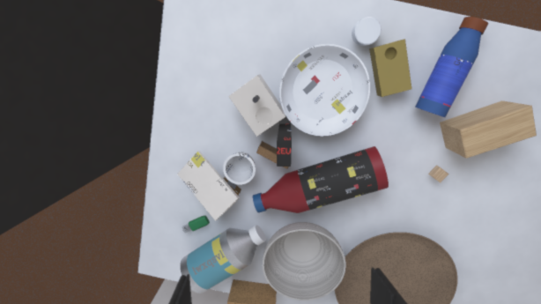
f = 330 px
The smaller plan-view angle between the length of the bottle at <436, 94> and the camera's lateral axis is 71°.
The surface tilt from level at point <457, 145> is 90°.
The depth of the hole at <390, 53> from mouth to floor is 0.9 cm.
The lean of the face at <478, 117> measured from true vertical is 0°.
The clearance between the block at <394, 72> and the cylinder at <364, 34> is 0.6 cm.
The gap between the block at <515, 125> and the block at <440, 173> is 2.9 cm.
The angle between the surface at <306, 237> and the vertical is 90°.
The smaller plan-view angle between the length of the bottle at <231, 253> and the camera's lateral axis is 36°.
